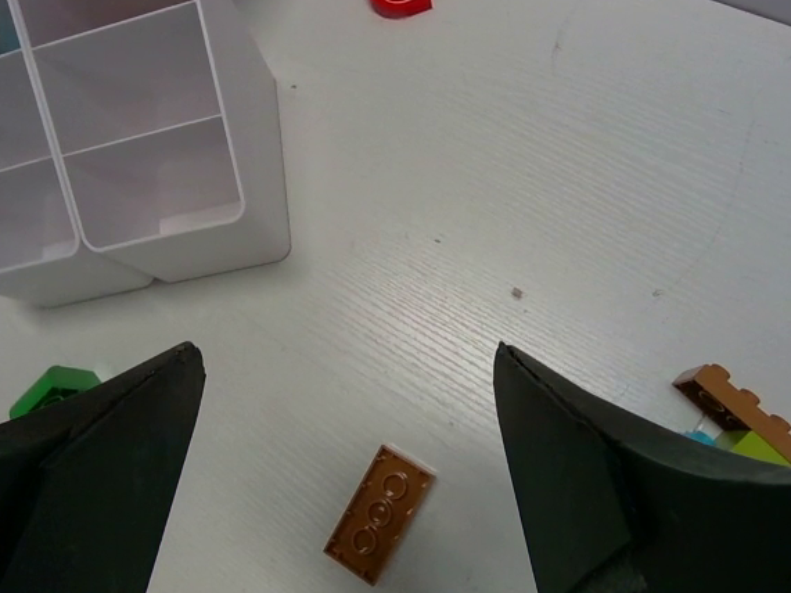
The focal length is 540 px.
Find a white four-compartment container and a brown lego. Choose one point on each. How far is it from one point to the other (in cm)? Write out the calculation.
White four-compartment container: at (107, 158), depth ~ 28.7 cm
Brown lego: at (392, 489), depth ~ 28.7 cm
Difference in the image plane ~ 23.2 cm
Depth difference = 28.7 - 28.7 = 0.0 cm
Total distance = sqrt(difference in the image plane**2 + depth difference**2) = sqrt(23.2**2 + 0.0**2) = 23.2 cm
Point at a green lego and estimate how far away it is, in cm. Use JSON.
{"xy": [60, 383], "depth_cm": 31.3}
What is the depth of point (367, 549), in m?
0.282
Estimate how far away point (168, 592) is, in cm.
30.8
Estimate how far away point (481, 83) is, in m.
0.344
